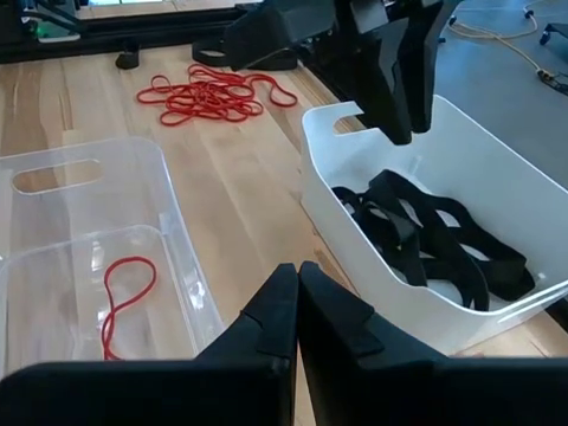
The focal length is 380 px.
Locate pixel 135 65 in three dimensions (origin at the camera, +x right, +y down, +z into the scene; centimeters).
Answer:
(-19.5, -19.3, 49.3)

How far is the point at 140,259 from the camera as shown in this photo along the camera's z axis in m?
0.286

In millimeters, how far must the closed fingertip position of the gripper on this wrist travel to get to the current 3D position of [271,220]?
222

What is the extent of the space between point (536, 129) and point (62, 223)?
2.512 meters

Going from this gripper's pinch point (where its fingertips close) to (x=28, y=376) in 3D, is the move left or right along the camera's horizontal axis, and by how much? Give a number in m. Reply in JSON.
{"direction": "left", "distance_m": 0.027}

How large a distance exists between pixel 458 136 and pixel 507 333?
0.524 ft

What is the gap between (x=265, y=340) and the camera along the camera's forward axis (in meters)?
0.062

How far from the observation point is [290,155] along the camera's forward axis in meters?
0.397

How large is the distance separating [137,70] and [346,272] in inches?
15.03

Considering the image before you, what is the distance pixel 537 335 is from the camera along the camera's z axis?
0.279 m

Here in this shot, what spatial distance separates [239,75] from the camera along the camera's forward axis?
503 mm

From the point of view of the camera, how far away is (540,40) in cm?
314.7

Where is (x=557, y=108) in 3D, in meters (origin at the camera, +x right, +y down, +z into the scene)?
(1.652, -0.633, 2.394)

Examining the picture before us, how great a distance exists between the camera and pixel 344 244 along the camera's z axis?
283 millimetres

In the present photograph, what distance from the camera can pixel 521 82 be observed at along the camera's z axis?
8.540 feet

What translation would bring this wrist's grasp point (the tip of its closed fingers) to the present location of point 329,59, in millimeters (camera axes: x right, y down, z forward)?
(21, -107, 111)

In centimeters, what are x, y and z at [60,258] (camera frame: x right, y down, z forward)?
(-16.9, 3.4, 28.0)

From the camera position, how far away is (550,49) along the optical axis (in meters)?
3.049

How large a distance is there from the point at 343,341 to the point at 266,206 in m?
0.281

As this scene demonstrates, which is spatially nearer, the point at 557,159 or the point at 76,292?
the point at 76,292

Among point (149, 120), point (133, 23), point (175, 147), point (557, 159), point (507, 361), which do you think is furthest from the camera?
point (557, 159)

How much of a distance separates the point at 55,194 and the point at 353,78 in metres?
0.264

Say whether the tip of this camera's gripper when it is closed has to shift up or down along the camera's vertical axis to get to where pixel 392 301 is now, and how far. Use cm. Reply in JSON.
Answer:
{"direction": "down", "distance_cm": 3.6}

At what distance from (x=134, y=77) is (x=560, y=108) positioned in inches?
106.74

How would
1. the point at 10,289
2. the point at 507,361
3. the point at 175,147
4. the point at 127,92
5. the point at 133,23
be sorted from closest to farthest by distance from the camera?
1. the point at 507,361
2. the point at 10,289
3. the point at 175,147
4. the point at 127,92
5. the point at 133,23

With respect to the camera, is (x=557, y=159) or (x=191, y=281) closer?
(x=191, y=281)

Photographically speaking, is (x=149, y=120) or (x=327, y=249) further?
(x=149, y=120)
